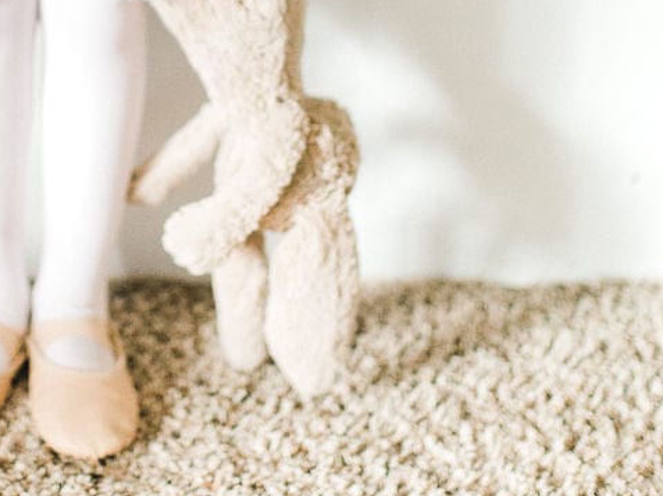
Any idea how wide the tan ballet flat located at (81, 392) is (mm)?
64
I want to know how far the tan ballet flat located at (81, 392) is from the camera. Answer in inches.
47.2
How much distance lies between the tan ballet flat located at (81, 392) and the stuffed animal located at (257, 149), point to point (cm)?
18.5
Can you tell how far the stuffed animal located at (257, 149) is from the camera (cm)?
115.8
